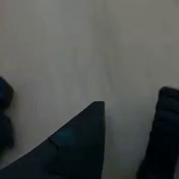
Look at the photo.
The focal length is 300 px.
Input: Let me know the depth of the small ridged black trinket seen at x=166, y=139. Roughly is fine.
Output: Approx. 99 mm.
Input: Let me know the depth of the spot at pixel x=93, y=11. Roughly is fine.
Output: Approx. 128 mm.
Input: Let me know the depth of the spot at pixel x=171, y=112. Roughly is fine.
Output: Approx. 102 mm.
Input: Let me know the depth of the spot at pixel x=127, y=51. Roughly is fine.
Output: Approx. 120 mm.
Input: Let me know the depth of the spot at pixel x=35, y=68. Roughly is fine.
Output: Approx. 122 mm.
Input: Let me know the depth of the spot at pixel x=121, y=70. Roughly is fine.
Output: Approx. 118 mm.
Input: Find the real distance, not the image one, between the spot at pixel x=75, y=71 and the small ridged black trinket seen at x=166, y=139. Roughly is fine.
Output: Approx. 44 mm.
